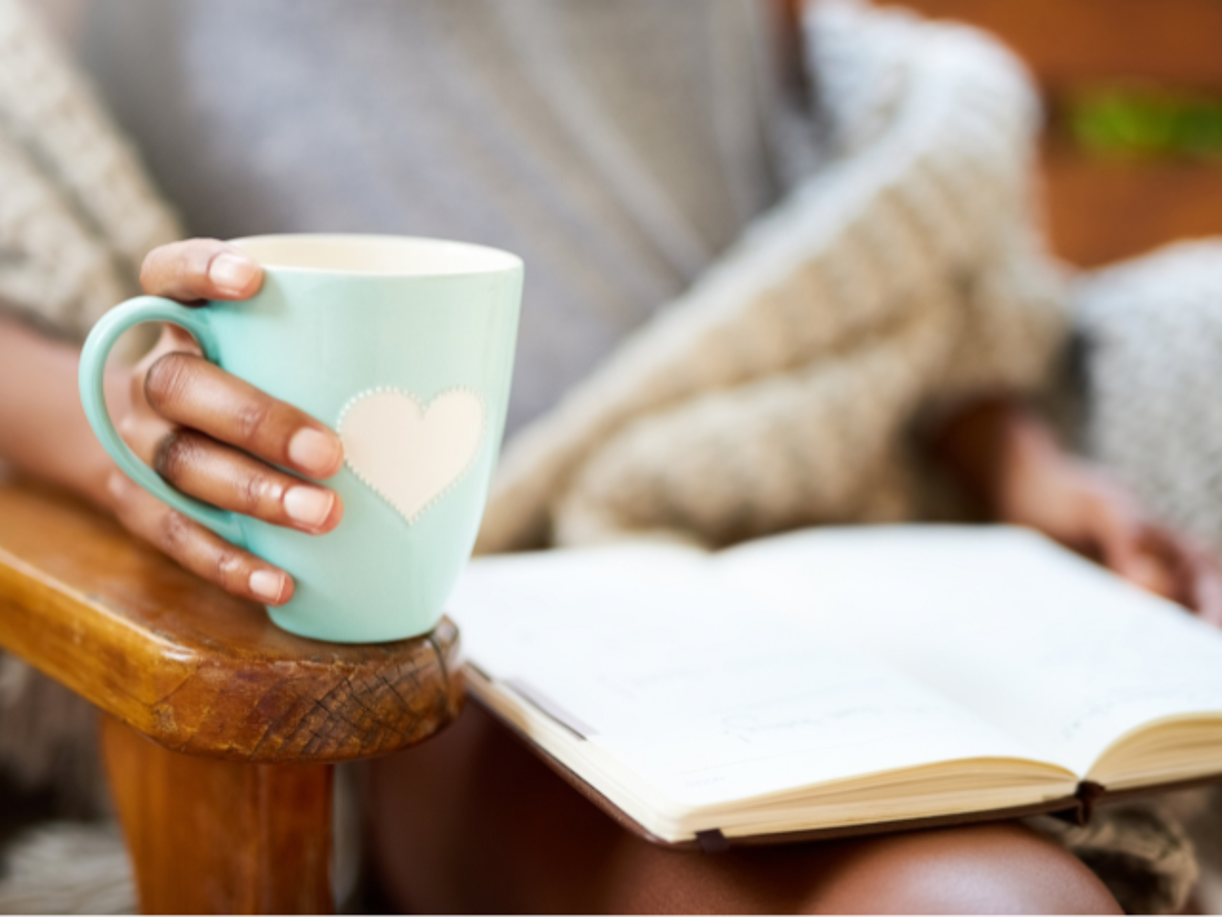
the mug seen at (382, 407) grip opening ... 107mm
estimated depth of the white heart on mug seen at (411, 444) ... 404mm
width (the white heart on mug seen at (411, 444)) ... 37mm
